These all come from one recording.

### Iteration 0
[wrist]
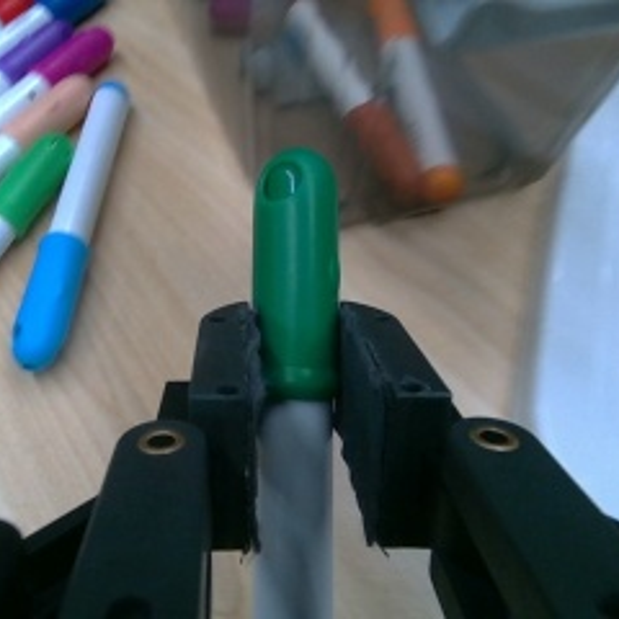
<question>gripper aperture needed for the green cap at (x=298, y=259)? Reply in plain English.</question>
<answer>It's about 0.016 m across.</answer>

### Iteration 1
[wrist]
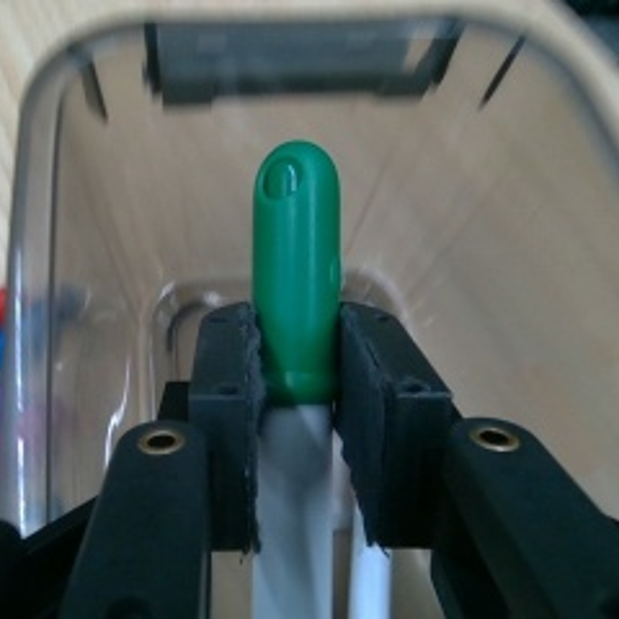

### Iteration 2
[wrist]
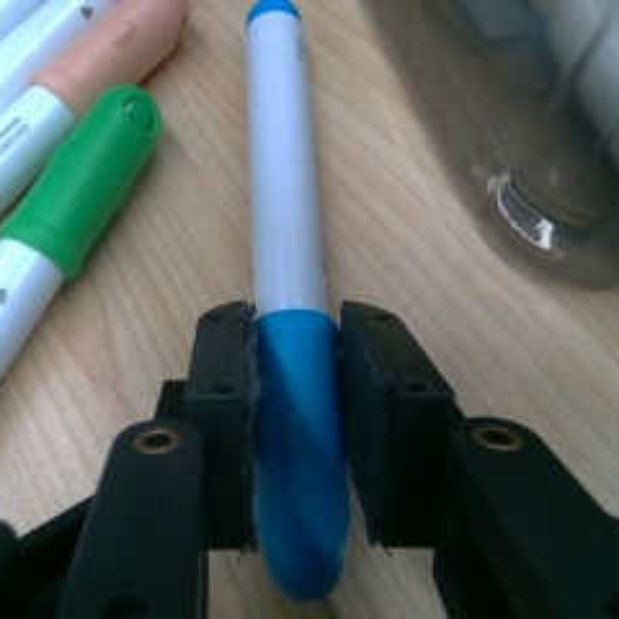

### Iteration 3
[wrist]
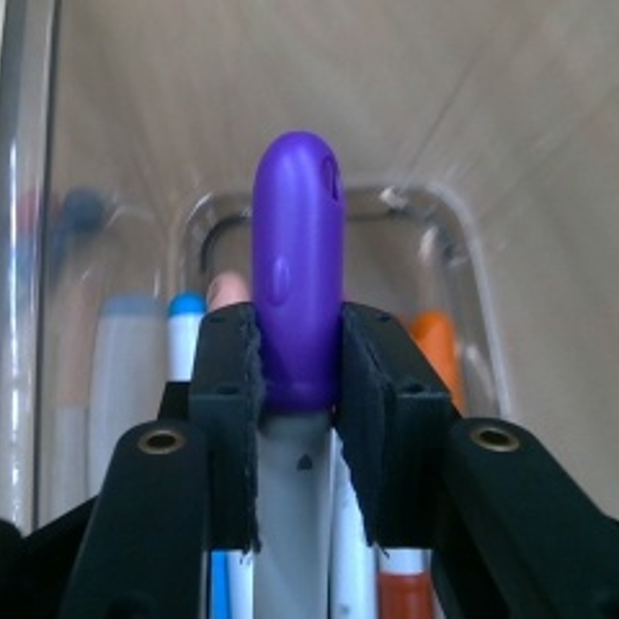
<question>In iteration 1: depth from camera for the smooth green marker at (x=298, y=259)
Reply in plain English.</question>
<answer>About 0.102 m.</answer>
